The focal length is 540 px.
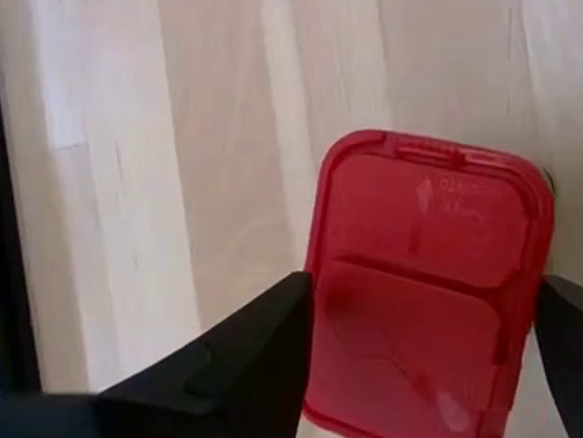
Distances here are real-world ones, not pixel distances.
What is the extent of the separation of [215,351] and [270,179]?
0.146m

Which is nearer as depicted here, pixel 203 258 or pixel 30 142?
pixel 203 258

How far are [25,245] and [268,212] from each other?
139 millimetres

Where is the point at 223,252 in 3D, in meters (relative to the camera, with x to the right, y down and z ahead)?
(-0.027, 0.014, 0.228)

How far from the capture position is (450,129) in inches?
7.09

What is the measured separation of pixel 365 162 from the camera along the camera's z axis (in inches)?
4.23

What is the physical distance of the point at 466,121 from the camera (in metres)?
0.177

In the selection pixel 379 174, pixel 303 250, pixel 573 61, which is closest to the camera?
pixel 379 174

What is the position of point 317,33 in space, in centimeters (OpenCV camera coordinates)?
(1.0, -7.0, 20.1)

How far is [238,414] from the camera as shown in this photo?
2.60 inches

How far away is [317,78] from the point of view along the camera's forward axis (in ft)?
0.663

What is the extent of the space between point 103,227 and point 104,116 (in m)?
0.050

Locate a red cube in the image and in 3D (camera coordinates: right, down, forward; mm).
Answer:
[426,248], at (27, 6, 103)

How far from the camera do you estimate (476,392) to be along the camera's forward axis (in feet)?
0.334

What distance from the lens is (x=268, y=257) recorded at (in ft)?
0.716

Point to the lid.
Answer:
(322,314)

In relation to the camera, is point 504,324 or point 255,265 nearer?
point 504,324

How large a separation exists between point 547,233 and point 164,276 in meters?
0.182

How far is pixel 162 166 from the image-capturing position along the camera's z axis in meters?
0.239
